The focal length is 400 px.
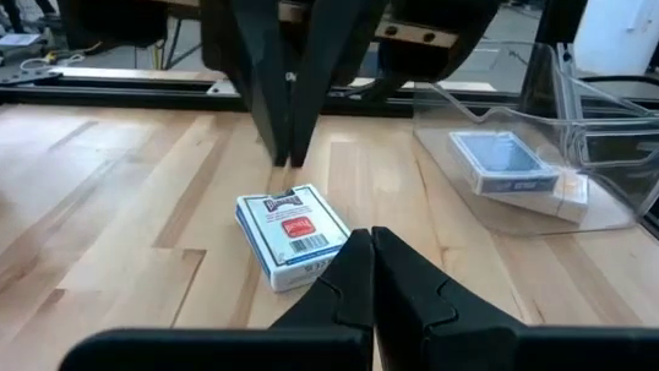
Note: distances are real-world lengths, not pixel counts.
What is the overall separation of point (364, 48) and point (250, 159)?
0.876ft

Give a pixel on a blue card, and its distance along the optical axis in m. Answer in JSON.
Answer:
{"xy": [502, 162], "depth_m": 0.331}

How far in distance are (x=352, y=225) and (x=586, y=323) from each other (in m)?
0.173

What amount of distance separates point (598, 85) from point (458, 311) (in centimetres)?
68.0

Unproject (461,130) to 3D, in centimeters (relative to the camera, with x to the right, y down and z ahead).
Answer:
(11.9, -5.0, 35.6)

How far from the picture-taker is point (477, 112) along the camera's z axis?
0.519m

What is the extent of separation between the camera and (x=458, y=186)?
1.228 feet

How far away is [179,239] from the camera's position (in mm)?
307

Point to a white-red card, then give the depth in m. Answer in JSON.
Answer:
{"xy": [294, 235], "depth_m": 0.281}

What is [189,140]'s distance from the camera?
45.6cm

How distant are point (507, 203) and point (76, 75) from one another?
2.036 feet

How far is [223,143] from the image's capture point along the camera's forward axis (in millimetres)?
450

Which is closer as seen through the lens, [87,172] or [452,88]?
[87,172]

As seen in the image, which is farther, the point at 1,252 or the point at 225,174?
the point at 225,174

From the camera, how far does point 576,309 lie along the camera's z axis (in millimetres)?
257

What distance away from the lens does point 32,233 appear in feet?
1.011

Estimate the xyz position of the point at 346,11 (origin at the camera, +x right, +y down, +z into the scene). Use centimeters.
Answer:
(0.6, -6.7, 15.0)

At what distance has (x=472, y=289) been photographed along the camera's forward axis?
27.1 centimetres

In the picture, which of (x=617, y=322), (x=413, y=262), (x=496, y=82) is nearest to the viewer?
(x=413, y=262)
